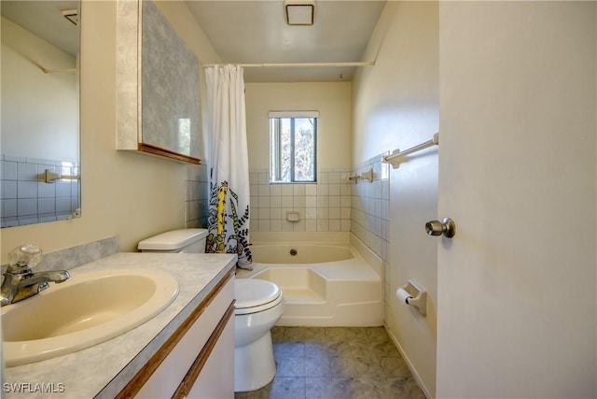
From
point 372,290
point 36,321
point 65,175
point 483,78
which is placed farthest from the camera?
point 372,290

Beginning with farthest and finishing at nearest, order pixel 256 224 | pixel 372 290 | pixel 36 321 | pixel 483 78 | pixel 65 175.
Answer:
pixel 256 224
pixel 372 290
pixel 65 175
pixel 36 321
pixel 483 78

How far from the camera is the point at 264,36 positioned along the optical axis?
81.7 inches

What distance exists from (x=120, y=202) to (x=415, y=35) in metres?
1.70

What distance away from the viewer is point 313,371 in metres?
1.38

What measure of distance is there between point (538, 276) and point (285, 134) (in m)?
2.85

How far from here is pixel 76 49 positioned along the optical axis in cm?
87

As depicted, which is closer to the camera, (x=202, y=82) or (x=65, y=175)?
(x=65, y=175)

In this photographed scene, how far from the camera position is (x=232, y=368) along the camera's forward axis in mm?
970

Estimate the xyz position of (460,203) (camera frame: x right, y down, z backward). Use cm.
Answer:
(40, 1, -59)

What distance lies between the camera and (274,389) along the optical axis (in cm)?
126

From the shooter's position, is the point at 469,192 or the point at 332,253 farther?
the point at 332,253

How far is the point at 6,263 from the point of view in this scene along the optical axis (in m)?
0.65

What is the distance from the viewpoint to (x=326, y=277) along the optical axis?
188cm

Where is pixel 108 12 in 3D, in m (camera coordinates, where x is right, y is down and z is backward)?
(-0.81, -0.80, -1.02)

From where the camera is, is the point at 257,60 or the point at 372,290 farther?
the point at 257,60

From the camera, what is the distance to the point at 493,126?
484mm

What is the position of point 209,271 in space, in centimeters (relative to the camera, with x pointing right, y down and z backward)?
(-30, 24, -82)

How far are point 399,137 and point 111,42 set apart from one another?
1.52 m

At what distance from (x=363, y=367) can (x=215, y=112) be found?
80.6 inches

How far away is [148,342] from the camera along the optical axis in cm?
45

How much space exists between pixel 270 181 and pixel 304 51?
4.66ft

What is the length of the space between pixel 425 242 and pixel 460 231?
65cm
